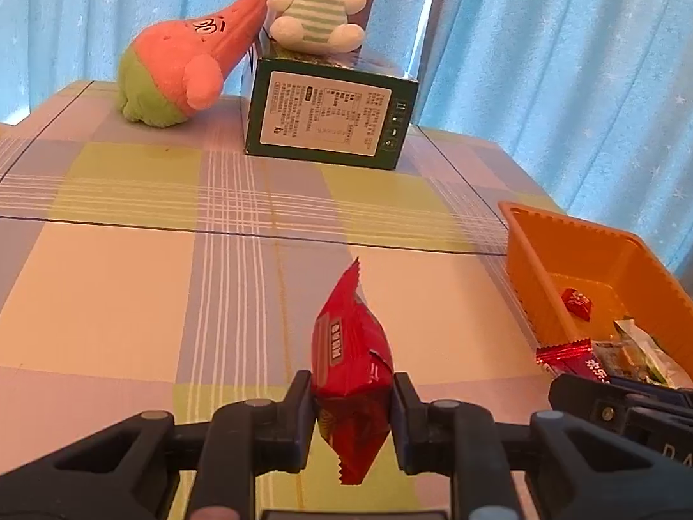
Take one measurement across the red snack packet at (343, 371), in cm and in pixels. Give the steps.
Real span ≈ 2.3 cm
Edge pixels: (312, 373), (393, 370)
Span in the image = √((393 − 312)² + (373 − 370)²) = 81 px
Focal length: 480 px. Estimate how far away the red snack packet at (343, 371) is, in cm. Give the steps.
Depth = focal length × real span / span in the image = 480 × 2.3 / 81 = 13.6 cm
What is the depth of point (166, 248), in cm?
39.6
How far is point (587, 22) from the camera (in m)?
0.777
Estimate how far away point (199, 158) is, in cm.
53.8
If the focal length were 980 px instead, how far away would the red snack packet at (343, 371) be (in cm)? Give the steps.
Depth = focal length × real span / span in the image = 980 × 2.3 / 81 = 27.8 cm
